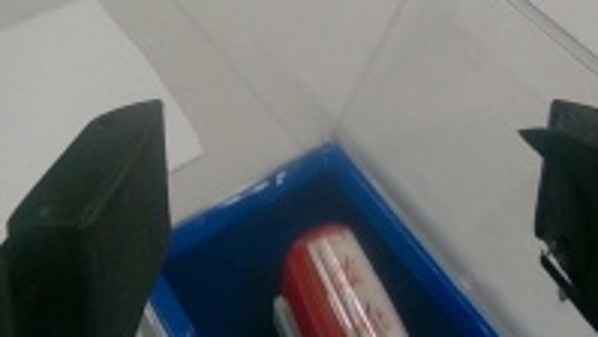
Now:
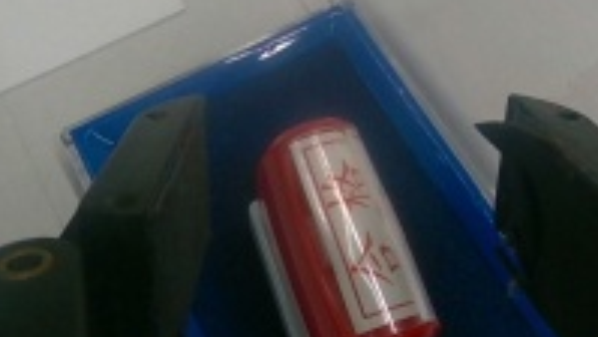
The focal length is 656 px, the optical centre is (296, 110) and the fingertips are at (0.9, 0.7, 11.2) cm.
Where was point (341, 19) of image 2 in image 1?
[331, 153]
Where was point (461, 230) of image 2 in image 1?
[441, 314]
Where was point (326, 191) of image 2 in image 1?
[335, 276]
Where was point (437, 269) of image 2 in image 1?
out of view
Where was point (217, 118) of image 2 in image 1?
[239, 237]
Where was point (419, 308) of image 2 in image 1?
out of view
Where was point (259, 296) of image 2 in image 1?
out of view
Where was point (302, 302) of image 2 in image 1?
out of view
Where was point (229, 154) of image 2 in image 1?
[255, 265]
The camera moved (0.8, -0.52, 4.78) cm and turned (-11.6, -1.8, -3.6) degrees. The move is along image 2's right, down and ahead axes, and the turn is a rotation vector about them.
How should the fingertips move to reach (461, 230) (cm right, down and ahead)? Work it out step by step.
Match in image 1: (441, 314)
Lens distortion: small
Without the rotation = (441, 314) rotated by (11.6, 1.8, 3.6) degrees = (448, 185)
Shift in y = 185 - 230 = -45 px
Pixels from centre = 185 - 110 = 75 px
Depth = (focal length · move down - pixels from centre · move ahead) / shift = (656 · (-0.52) - 75 · 4.78) / (-45) = (-341.12 - 358.5) / (-45) = -699.62 / (-45) = 15.5 cm
Right of the camera = (x - centre x) · depth / focal length = (461 - 296) · 15.5 / 656 = 3.9 cm
Down from the camera = (y - centre y) · depth / focal length = (230 - 110) · 15.5 / 656 = 2.8 cm
From the fingertips = (right, down, depth) - fingertips = (3.9, 2.8, 15.5) - (0.9, 0.7, 11.2) = (3.0, 2.1, 4.3) cm
Would the fingertips close on that exact spot? no
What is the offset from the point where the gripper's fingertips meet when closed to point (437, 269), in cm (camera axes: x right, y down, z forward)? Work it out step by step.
Match in image 1: out of view, so can't triangulate
Depth ≈ 15.4 cm
Right of the camera = (x - centre x) · depth / focal length = (437 - 296) · 15.4 / 656 = 3.3 cm
Down from the camera = (y - centre y) · depth / focal length = (269 - 110) · 15.4 / 656 = 3.7 cm
From the fingertips = (right, down, depth) - fingertips = (3.3, 3.7, 15.4) - (0.9, 0.7, 11.2) = (2.4, 3.0, 4.2) cm
Would the fingertips close on that exact spot? no
